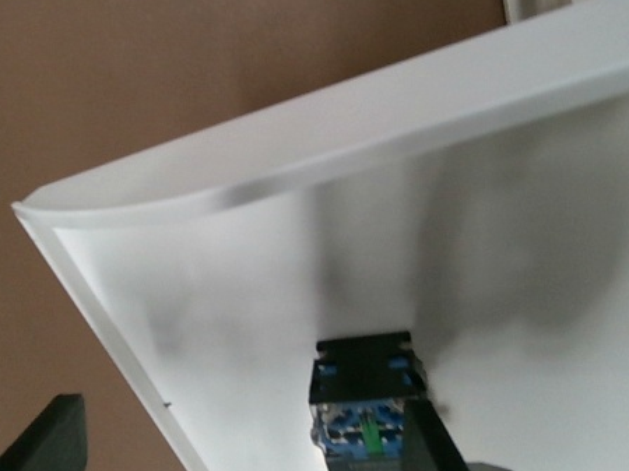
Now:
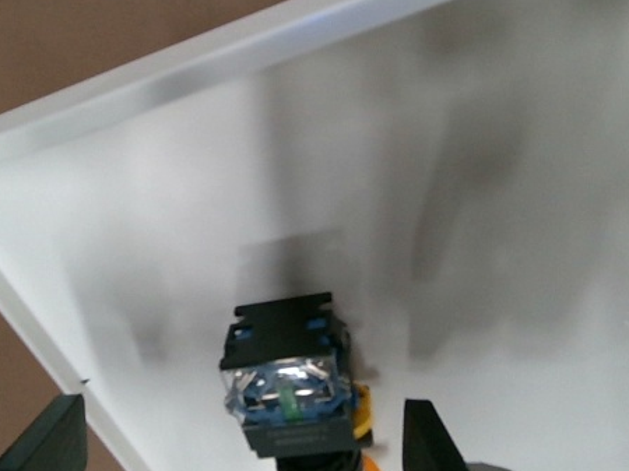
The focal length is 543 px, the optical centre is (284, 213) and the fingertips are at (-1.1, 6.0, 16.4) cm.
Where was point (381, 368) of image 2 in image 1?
[452, 399]
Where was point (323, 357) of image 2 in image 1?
[407, 396]
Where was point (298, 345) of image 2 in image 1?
[383, 385]
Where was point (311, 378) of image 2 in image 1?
[393, 415]
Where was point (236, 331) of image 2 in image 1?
[320, 367]
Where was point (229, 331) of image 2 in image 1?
[314, 367]
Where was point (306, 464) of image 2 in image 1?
out of view
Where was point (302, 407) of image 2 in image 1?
[384, 442]
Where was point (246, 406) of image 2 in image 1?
[330, 438]
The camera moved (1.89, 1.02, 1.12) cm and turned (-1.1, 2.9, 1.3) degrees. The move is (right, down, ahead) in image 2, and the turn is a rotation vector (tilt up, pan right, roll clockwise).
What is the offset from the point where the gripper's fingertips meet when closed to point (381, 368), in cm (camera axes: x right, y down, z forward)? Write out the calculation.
Match in image 1: (452, 399)
Lens distortion: small
With the camera's turn undone = (452, 399) rotated by (1.1, -2.9, -1.3) degrees = (425, 381)
Parallax in x = 425 - 381 = 44 px
Pixels from centre = 425 - 284 = 141 px
Depth = (focal length * move right - pixels from centre * move ahead) / parallax = (543 * 1.89 - 141 * 1.12) / 44 = (1026.27 - 157.92) / 44 = 868.35 / 44 = 19.7 cm
Right of the camera = (x - centre x) * depth / focal length = (381 - 284) * 19.7 / 543 = 3.5 cm
Down from the camera = (y - centre y) * depth / focal length = (368 - 213) * 19.7 / 543 = 5.6 cm
From the fingertips = (right, down, depth) - fingertips = (3.5, 5.6, 19.7) - (-1.1, 6.0, 16.4) = (4.6, -0.4, 3.3) cm
Between the fingers? no
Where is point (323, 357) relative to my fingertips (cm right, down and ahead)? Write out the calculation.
Match in image 1: (407, 396)
Lens distortion: small
With the camera's turn undone = (407, 396) rotated by (1.1, -2.9, -1.3) degrees = (382, 380)
Parallax in x = 382 - 323 = 59 px
Pixels from centre = 382 - 284 = 98 px
Depth = (focal length * move right - pixels from centre * move ahead) / parallax = (543 * 1.89 - 98 * 1.12) / 59 = (1026.27 - 109.76) / 59 = 916.51 / 59 = 15.5 cm
Right of the camera = (x - centre x) * depth / focal length = (323 - 284) * 15.5 / 543 = 1.1 cm
Down from the camera = (y - centre y) * depth / focal length = (357 - 213) * 15.5 / 543 = 4.1 cm
From the fingertips = (right, down, depth) - fingertips = (1.1, 4.1, 15.5) - (-1.1, 6.0, 16.4) = (2.2, -1.9, -0.9) cm
Between the fingers? no
